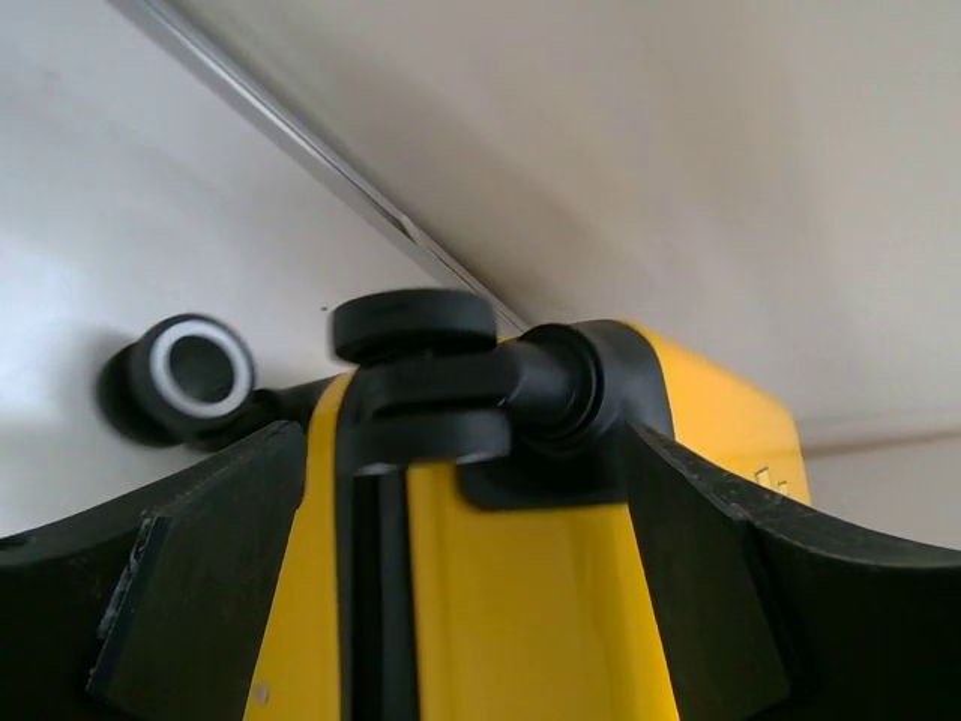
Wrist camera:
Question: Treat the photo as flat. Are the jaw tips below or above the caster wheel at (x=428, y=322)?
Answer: below

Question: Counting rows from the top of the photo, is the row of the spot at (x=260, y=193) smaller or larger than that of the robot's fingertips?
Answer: smaller

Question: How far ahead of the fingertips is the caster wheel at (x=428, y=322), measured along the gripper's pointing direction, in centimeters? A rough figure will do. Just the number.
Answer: 3

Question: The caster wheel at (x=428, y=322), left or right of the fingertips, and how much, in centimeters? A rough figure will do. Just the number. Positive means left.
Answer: 1

